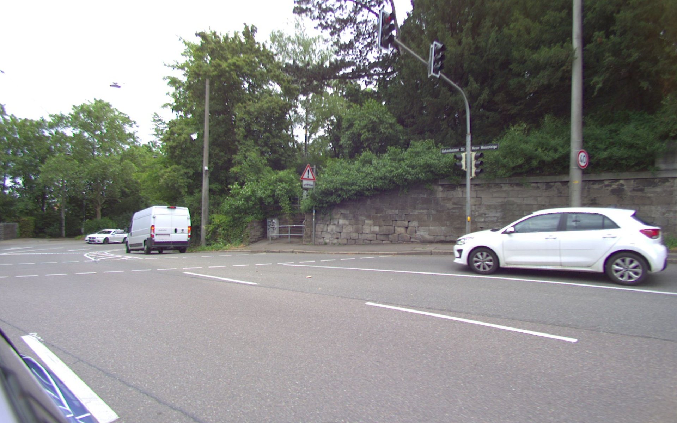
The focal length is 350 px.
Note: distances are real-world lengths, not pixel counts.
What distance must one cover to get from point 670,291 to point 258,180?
1777cm

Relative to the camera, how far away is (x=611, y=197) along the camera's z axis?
1153 centimetres

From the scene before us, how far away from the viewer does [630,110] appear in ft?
38.3

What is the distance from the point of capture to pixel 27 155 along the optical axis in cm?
4388

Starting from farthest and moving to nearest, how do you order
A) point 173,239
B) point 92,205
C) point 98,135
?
point 92,205 → point 98,135 → point 173,239

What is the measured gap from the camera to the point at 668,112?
11184mm

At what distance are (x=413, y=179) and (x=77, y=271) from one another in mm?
11747

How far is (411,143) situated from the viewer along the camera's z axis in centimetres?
1670

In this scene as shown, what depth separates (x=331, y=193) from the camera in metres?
15.5

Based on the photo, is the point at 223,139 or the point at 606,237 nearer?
the point at 606,237

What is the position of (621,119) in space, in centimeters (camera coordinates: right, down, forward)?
(997, -305, 1217)

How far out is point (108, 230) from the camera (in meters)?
43.2

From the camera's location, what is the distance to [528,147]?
477 inches

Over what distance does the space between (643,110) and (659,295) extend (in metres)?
8.83

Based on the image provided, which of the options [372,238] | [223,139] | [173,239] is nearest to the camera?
[372,238]

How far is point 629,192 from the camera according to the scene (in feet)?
36.9

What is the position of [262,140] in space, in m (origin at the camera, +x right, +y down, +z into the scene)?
(-4.47, -4.28, 22.17)

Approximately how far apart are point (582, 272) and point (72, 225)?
5376cm

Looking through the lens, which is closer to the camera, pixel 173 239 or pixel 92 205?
pixel 173 239

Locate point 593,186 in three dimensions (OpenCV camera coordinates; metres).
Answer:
(8.74, -0.77, 11.80)

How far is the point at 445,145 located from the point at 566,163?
505 cm

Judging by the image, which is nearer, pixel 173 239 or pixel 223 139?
pixel 173 239

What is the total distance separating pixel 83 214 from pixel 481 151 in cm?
5782
